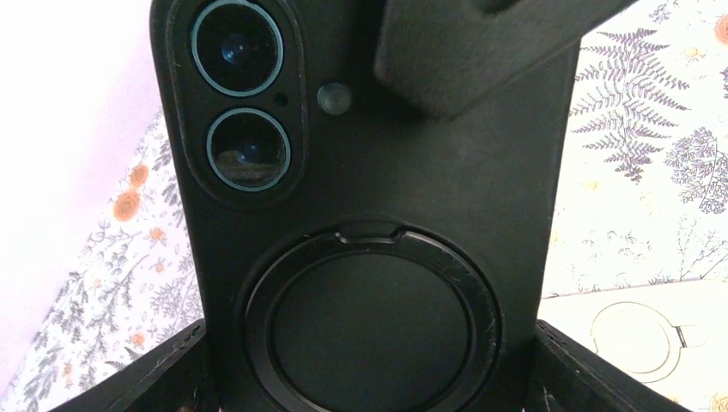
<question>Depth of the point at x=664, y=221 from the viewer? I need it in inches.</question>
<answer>roughly 11.8 in</answer>
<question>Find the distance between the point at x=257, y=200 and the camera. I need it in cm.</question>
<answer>roughly 7.1 cm</answer>
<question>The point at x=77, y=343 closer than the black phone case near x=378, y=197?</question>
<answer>no</answer>
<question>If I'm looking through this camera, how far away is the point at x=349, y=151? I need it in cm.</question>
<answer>roughly 6.8 cm</answer>
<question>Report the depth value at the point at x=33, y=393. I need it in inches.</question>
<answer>roughly 16.4 in</answer>
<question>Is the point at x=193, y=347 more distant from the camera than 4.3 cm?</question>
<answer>yes</answer>
